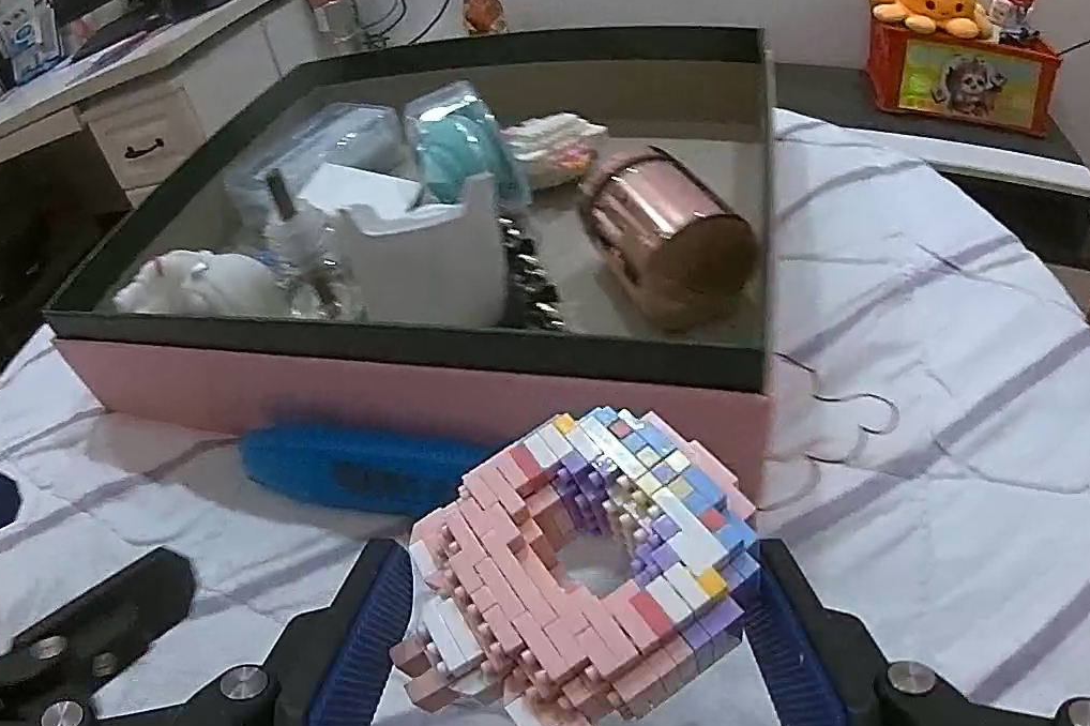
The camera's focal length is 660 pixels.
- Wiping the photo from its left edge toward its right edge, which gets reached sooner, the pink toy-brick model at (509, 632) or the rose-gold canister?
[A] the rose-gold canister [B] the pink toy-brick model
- B
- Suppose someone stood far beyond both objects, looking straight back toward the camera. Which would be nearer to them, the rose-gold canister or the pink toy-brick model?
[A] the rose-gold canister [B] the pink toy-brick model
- A
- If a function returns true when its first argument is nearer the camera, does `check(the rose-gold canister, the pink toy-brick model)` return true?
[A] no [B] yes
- A
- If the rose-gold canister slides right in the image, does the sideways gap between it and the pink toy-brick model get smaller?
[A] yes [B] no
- B
